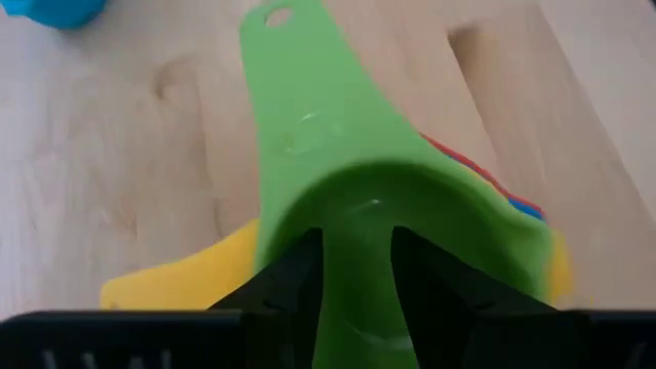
[INFO] the light blue cup camera depth: 0.218 m
[INFO] the light blue cup lateral position vs fingertips: Left 0.184 m
[INFO] Gripper-view vertical move to the light blue cup: Up
